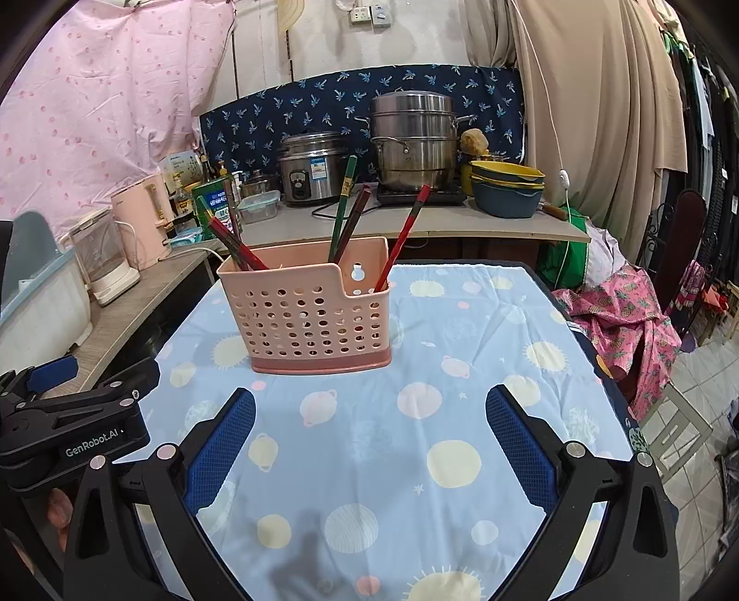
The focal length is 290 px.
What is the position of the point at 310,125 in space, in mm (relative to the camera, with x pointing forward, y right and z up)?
(1003, -254, 774)

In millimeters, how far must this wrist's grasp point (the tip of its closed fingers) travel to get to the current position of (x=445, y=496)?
166

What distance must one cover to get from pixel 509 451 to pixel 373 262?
0.278 metres

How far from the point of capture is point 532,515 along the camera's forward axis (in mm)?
177

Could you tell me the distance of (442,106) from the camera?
0.667 metres

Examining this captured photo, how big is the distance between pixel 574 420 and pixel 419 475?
18.8cm

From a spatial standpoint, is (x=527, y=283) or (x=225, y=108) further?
(x=225, y=108)

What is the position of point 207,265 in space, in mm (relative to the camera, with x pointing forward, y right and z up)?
(719, -469, 130)

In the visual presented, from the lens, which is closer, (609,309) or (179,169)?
(609,309)

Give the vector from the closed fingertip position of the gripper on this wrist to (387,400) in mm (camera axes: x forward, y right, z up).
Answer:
(176, 17, -62)

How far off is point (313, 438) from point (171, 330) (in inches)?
24.82

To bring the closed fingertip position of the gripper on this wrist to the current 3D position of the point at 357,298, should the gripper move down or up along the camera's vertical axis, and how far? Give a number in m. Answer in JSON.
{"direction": "up", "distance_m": 0.049}

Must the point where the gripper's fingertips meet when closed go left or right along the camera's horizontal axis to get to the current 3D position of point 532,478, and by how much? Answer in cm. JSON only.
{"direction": "right", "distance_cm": 4.6}

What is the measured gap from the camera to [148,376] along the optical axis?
128mm

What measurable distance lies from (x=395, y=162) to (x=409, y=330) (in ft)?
1.994

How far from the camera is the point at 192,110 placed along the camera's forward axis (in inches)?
33.58

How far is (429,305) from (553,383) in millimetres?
226

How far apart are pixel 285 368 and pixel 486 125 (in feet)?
3.720

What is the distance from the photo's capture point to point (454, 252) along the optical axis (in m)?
0.805

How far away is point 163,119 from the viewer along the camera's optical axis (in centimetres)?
72.2

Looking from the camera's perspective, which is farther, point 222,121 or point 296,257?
point 222,121

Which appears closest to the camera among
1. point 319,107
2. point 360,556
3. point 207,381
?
point 360,556

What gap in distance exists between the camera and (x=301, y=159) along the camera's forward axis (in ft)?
2.759

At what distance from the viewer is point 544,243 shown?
80.6cm

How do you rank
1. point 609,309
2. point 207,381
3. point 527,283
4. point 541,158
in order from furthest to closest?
point 541,158 > point 609,309 > point 527,283 > point 207,381

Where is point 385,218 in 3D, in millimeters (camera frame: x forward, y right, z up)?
(754, 38, 250)

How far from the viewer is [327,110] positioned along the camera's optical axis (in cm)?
95.7
